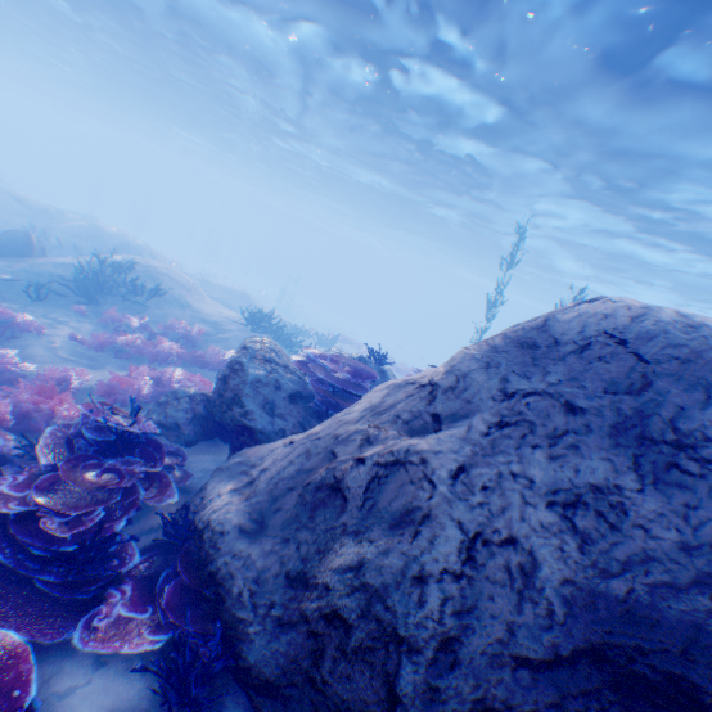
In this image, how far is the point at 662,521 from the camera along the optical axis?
3057mm

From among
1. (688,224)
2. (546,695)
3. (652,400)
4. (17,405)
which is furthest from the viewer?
(688,224)

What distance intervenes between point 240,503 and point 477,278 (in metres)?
56.6

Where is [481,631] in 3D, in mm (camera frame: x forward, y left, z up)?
(2833, -861, -1901)

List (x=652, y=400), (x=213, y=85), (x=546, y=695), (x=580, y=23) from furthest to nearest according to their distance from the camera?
(x=213, y=85) → (x=580, y=23) → (x=652, y=400) → (x=546, y=695)

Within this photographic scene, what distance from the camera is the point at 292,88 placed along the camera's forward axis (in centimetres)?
1930

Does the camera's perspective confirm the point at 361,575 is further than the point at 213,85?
No

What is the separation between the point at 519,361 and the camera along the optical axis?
13.6ft

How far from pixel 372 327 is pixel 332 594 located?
69505 mm

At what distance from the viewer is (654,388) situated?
11.7 feet

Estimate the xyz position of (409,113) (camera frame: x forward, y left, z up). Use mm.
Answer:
(17111, -2202, 10025)

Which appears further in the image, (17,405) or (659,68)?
(659,68)

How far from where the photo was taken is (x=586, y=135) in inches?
535

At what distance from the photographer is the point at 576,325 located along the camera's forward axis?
4278 mm

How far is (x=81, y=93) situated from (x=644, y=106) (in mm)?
50367

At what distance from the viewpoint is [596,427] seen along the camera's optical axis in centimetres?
353

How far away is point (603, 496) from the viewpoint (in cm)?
322

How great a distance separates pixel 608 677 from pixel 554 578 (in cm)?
68

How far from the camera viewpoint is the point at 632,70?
10.1 meters

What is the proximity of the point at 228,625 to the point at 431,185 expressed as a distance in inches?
1016

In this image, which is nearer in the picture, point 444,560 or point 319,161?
point 444,560

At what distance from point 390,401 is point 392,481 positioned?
1.16 meters

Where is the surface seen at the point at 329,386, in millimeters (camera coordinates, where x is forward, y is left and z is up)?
(6424, 415, -478)
